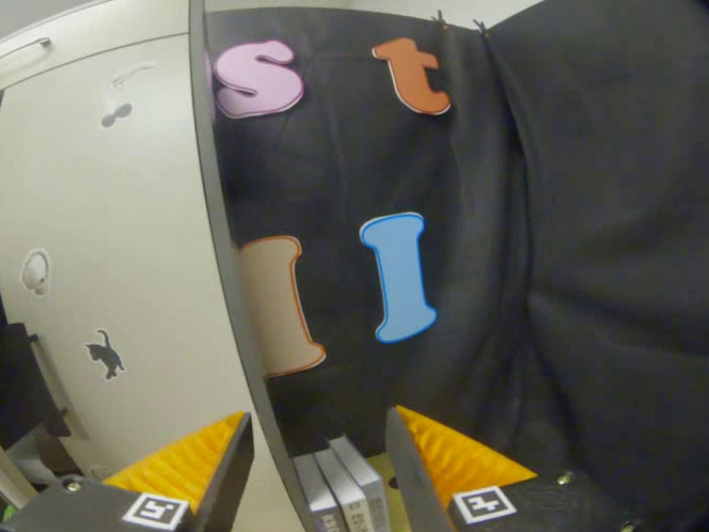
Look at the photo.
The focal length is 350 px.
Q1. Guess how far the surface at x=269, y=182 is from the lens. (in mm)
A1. 590 mm

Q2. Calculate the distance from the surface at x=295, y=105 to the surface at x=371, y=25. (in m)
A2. 0.388 m

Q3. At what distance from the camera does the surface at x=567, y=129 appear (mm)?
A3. 627 mm

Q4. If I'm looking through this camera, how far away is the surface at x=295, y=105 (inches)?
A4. 23.7 in

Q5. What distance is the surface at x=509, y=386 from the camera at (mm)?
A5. 799 mm

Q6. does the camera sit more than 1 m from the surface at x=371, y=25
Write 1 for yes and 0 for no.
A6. 0

